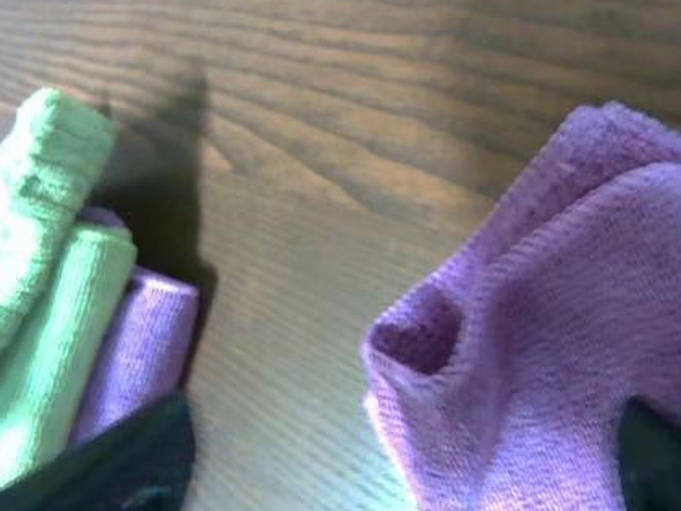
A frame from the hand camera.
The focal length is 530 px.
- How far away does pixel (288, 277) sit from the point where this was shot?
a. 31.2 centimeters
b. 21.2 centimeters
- b. 21.2 centimeters
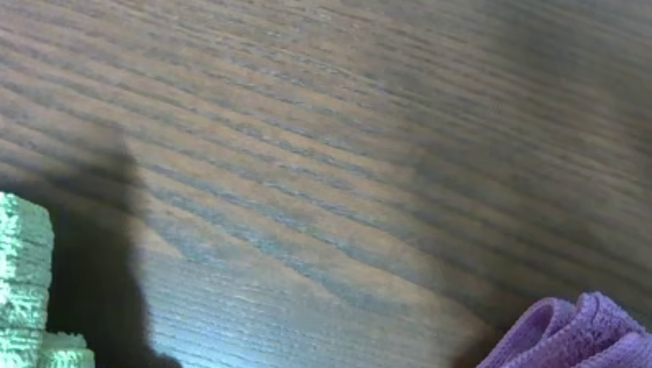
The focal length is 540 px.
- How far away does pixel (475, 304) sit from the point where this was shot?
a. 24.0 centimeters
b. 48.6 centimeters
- a. 24.0 centimeters
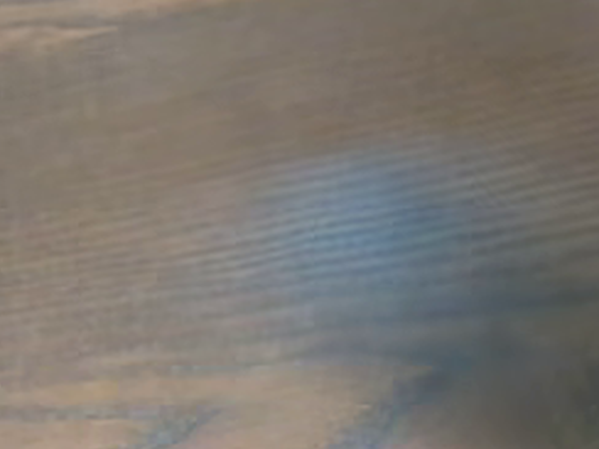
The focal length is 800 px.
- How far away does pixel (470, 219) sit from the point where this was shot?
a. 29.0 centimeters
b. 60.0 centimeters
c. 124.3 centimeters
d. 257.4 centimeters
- a. 29.0 centimeters
